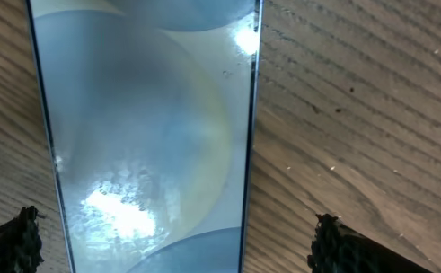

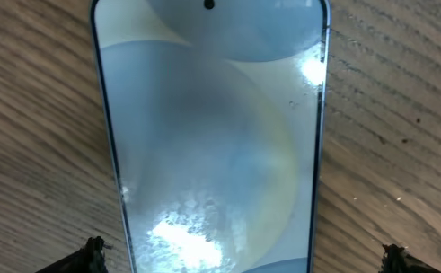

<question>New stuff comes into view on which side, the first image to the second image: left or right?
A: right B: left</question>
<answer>B</answer>
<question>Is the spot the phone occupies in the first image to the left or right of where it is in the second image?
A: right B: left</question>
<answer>B</answer>
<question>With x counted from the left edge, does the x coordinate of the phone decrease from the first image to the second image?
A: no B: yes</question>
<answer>A</answer>
